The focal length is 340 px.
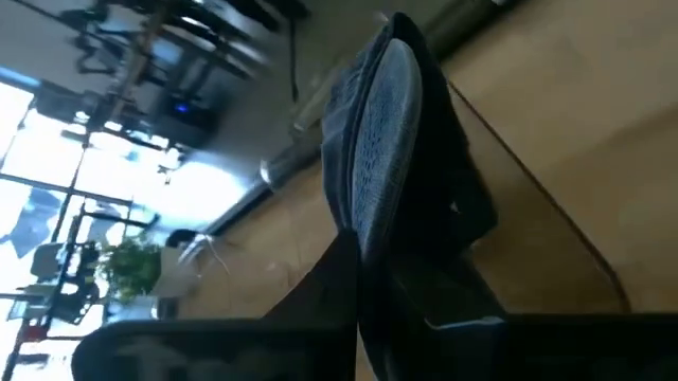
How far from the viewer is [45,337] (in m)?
2.857

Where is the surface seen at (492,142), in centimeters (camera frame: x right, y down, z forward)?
(12.0, -3.7, 26.6)

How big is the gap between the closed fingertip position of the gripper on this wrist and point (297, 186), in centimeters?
36.7

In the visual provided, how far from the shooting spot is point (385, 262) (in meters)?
0.085

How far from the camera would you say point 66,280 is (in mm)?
3081

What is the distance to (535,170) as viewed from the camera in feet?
0.776

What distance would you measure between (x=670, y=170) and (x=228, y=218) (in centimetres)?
57.1

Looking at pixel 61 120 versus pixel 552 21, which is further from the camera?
pixel 61 120

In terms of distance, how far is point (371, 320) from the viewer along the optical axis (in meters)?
0.091

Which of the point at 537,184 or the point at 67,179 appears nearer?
the point at 537,184

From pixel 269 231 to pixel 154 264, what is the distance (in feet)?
0.729

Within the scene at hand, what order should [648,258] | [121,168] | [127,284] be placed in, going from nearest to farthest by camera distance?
[648,258]
[127,284]
[121,168]

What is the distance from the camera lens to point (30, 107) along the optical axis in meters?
3.174

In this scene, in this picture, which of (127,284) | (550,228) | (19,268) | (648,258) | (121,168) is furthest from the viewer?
(121,168)

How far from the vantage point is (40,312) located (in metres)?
2.905

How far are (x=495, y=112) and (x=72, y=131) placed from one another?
13.656 ft

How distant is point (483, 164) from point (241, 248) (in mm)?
399

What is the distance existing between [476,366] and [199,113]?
3855 mm

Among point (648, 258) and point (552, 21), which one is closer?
point (648, 258)

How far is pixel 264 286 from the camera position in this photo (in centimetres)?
46.4

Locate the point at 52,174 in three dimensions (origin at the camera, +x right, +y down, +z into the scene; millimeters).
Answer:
(-2799, -162, 3364)

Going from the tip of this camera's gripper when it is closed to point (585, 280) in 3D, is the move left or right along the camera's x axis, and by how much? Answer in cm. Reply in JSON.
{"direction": "right", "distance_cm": 13.5}

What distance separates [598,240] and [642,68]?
10.8 cm

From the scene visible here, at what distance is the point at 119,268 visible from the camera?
21.66 inches

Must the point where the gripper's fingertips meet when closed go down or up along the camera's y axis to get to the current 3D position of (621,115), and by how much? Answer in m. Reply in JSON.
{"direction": "up", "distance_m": 0.064}

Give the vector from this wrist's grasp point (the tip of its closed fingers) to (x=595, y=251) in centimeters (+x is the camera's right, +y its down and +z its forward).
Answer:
(14.2, 1.7, 9.1)

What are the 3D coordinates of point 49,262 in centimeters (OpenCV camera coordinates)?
(-259.7, 65.7, 308.6)
